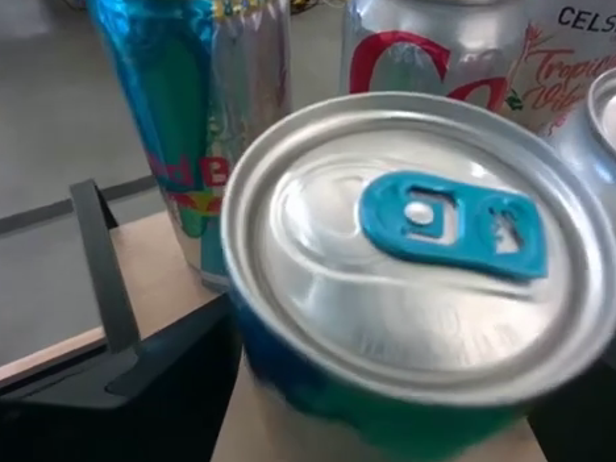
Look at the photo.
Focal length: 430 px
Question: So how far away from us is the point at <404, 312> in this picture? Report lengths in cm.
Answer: 6.3 cm

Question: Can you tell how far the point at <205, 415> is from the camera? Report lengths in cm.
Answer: 8.1 cm

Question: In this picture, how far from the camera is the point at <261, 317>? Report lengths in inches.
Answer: 2.5 in

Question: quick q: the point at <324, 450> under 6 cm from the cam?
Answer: Nope

